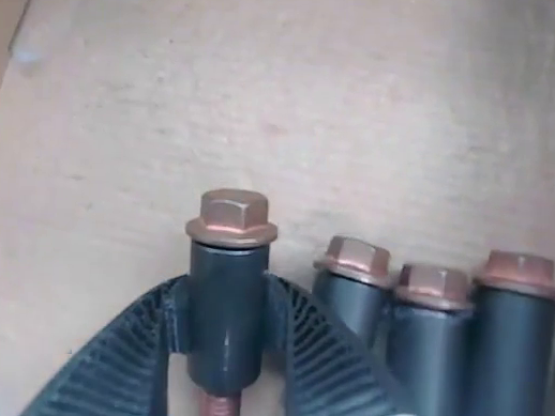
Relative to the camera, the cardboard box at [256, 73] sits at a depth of 6.3 inches.
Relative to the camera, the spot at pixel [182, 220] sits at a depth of 6.1 inches.
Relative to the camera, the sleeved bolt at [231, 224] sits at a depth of 4.3 inches.
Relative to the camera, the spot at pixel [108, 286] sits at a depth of 6.1 inches.
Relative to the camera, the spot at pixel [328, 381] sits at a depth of 3.5 inches.
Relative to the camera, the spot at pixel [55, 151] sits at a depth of 6.5 inches.
